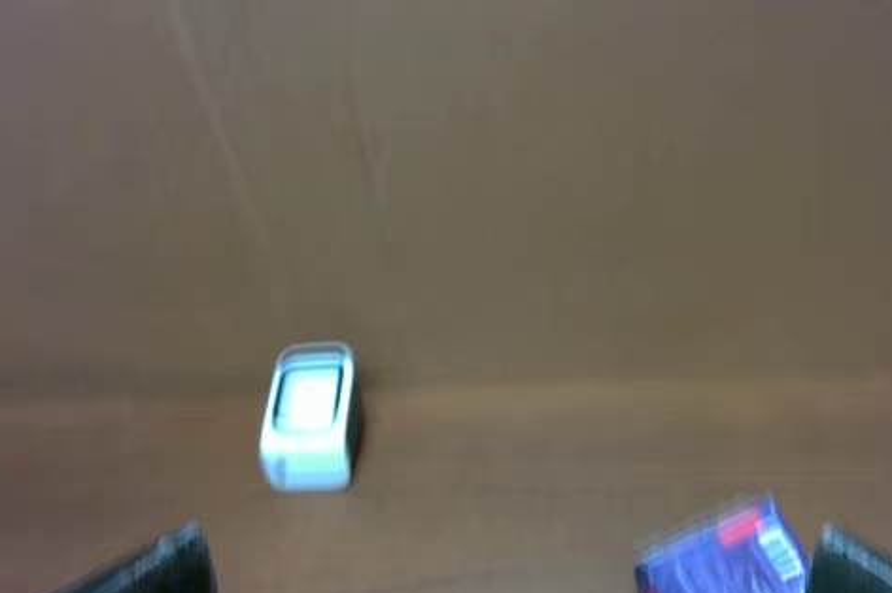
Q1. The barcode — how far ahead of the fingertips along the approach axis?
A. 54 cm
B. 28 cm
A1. B

